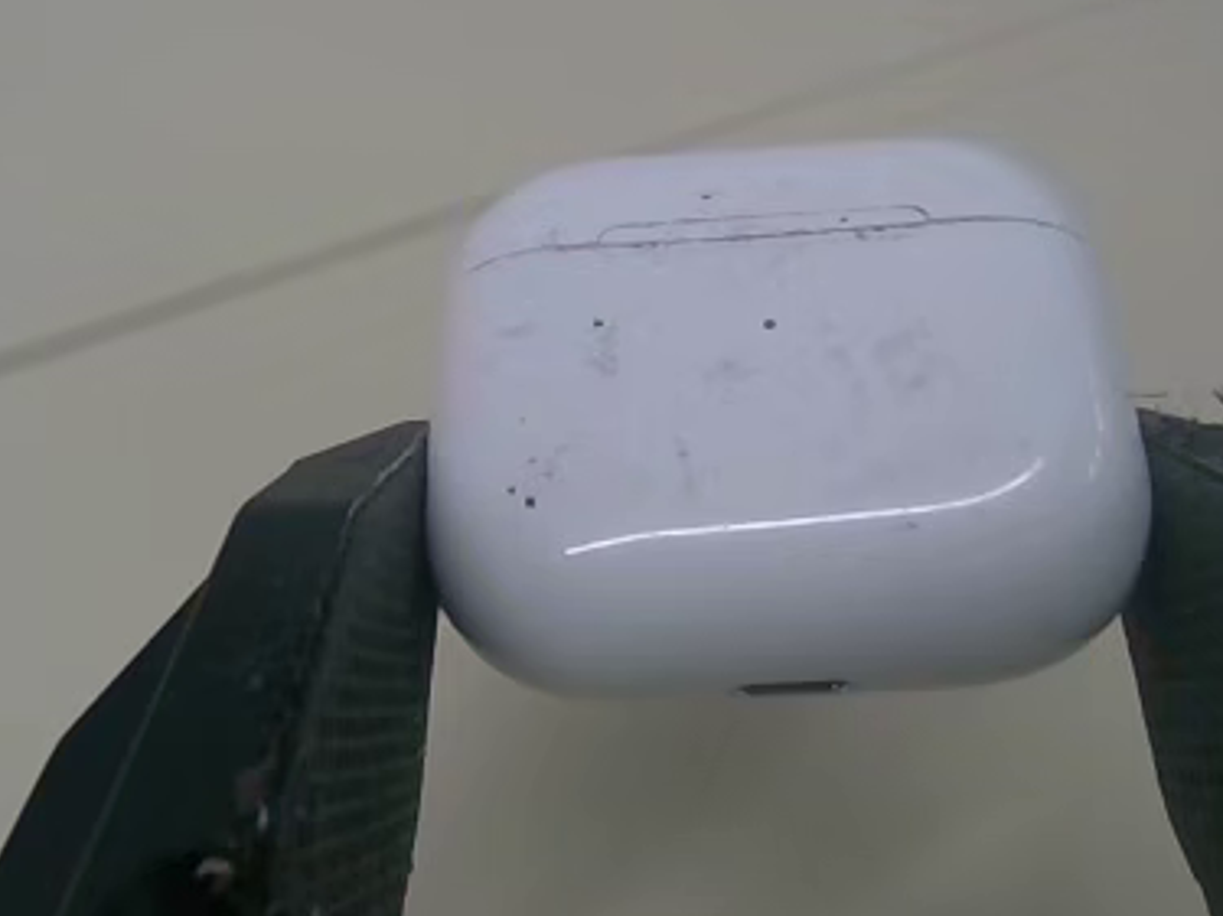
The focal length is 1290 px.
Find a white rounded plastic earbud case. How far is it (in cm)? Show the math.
Position in the image: (787, 418)
Edge pixels: (431, 431), (1132, 407)
Span in pixels = sqrt((1132 - 431)**2 + (431 - 407)**2) = 701 px
Physical span ~ 4.8 cm
Distance = focal length * physical span / span in pixels = 1290 * 4.8 / 701 = 8.8 cm
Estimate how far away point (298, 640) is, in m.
0.067
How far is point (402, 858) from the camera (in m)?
0.079
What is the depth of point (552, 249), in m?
0.096
